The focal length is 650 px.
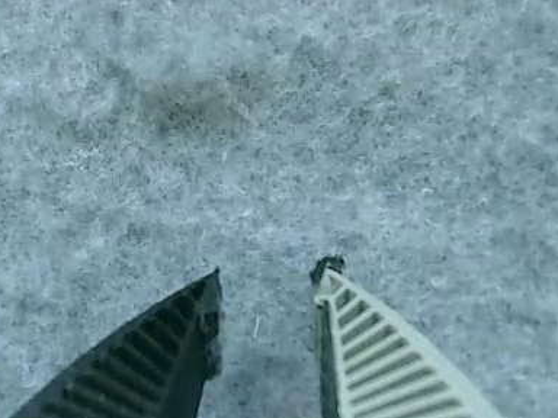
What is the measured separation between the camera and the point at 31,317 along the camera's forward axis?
0.465 ft

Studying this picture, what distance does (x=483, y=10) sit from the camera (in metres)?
0.131

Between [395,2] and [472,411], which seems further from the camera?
[395,2]

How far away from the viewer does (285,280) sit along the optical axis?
135 millimetres

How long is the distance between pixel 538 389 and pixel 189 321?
6.7 cm

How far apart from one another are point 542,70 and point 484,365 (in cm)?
5.8

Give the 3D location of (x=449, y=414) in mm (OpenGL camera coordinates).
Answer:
(22, -27, -88)

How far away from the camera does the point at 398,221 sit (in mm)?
132

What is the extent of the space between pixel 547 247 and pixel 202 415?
0.248 ft

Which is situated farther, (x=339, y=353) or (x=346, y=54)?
(x=346, y=54)

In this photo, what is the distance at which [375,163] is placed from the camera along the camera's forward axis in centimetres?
13.3

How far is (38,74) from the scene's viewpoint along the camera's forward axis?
143 millimetres

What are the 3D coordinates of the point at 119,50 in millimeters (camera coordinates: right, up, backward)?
(-35, 35, -140)

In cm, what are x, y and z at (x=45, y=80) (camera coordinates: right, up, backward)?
(-5.2, 2.9, -14.2)

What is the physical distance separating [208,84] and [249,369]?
0.196ft

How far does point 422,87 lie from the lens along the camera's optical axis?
0.434ft

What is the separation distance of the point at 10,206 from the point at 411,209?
0.087m

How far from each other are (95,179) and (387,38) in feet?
0.224

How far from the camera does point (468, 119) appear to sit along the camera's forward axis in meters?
0.131

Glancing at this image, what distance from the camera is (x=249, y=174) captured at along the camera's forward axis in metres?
0.136

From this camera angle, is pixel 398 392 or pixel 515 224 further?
pixel 515 224
